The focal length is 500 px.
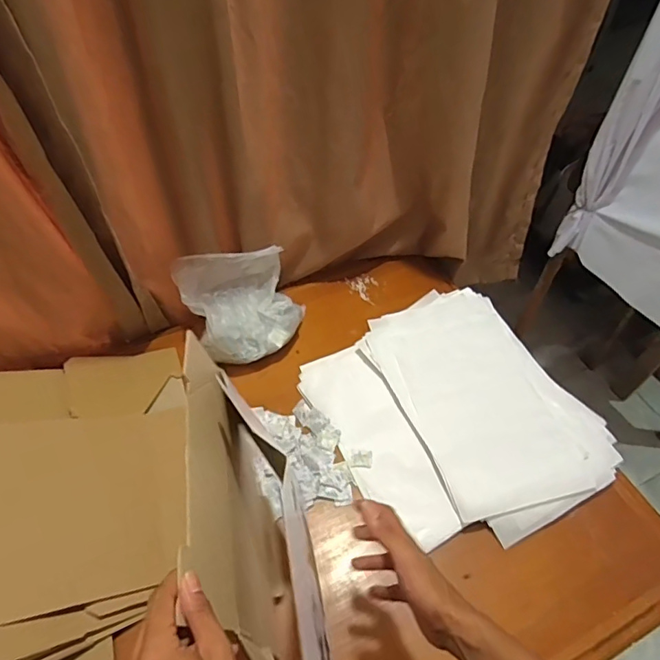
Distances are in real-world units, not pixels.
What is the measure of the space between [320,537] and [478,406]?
1.107 feet

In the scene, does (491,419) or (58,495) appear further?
(491,419)

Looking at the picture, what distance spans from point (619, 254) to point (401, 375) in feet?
1.83

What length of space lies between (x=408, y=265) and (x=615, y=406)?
1181mm

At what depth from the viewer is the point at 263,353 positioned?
0.90 meters

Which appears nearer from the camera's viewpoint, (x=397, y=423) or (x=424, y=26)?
(x=424, y=26)

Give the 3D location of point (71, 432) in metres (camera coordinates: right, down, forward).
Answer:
(-0.389, 0.153, 0.750)

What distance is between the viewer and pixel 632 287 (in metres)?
1.04

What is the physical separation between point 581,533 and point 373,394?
377 mm

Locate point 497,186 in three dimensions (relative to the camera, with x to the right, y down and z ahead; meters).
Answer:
(0.336, -0.288, 1.002)

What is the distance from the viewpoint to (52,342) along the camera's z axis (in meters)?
0.87

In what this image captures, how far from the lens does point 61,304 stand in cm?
81.2

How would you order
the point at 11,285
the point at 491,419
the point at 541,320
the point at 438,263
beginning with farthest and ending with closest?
the point at 541,320
the point at 438,263
the point at 491,419
the point at 11,285

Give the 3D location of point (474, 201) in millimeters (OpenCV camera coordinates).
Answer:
(298, -264, 1027)

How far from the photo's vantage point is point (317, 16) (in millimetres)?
630

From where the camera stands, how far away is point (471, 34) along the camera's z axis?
65.9cm

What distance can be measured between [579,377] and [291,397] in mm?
1368

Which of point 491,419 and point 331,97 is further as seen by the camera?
point 491,419

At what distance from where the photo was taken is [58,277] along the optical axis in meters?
0.77

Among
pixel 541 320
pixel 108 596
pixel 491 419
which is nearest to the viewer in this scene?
pixel 108 596

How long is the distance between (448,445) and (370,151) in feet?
1.66

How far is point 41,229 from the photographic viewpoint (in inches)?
27.38

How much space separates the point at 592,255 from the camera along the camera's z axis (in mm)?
1096
